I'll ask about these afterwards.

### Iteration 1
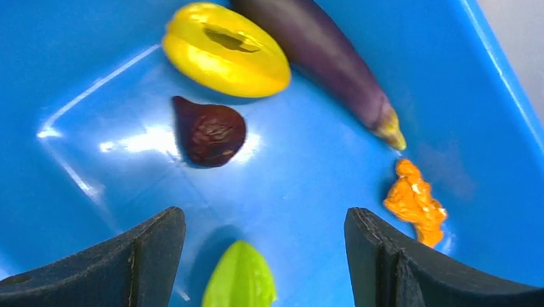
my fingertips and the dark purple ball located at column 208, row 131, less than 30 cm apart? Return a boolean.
true

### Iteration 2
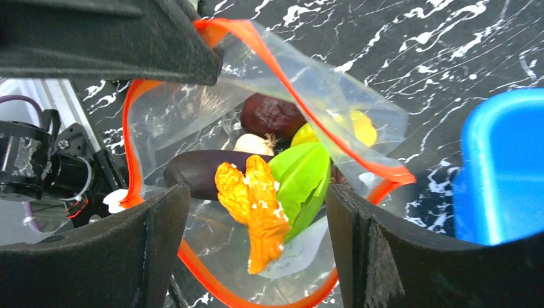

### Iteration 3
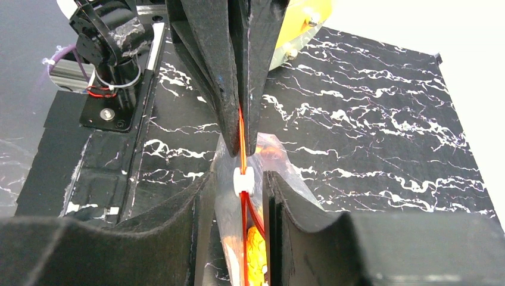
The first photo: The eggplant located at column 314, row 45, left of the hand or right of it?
right
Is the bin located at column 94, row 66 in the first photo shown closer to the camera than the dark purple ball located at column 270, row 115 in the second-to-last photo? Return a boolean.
true
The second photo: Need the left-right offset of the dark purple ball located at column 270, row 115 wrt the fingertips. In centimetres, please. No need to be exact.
right: 1 cm
